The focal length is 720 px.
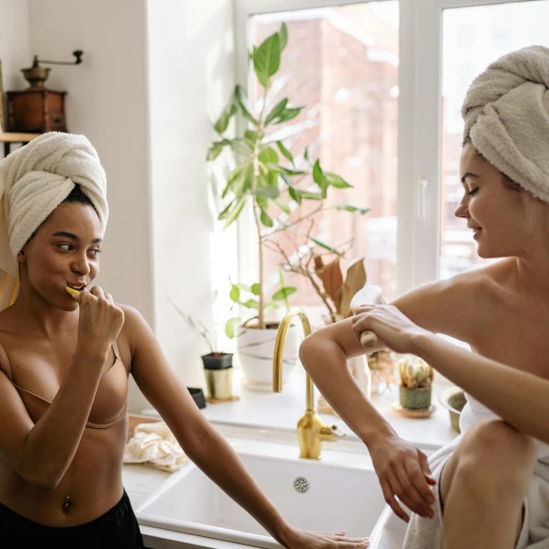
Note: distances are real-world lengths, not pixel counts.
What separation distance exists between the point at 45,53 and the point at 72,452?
1366mm

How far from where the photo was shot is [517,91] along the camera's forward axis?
42.8 inches

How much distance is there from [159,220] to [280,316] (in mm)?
634

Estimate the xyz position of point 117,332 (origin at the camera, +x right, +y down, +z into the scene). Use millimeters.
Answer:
(-270, 99, 1229)

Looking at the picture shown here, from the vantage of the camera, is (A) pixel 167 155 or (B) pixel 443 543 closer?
(B) pixel 443 543

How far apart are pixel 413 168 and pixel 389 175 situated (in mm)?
97

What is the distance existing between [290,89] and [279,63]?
23 cm

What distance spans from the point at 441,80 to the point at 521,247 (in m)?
1.09

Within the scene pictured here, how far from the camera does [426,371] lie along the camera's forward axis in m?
1.97

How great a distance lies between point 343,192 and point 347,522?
108 cm

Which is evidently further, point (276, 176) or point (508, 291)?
point (276, 176)

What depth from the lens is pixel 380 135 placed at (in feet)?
7.44

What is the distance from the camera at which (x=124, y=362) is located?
4.62 feet

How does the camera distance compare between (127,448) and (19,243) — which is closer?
(19,243)

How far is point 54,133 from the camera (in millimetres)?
1318

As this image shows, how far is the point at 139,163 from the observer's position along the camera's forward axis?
6.61ft

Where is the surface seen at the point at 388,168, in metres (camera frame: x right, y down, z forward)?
(0.36, -0.34, 2.27)

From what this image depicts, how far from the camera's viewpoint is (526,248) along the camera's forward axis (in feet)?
3.89

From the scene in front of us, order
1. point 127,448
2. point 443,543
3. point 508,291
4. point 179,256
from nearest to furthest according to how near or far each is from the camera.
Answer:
point 443,543 < point 508,291 < point 127,448 < point 179,256

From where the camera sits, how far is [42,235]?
1269 mm

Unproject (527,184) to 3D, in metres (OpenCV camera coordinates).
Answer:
(0.39, -0.14, 1.09)

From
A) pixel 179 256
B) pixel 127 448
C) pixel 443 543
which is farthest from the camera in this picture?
pixel 179 256

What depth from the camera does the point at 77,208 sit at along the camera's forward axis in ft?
4.25
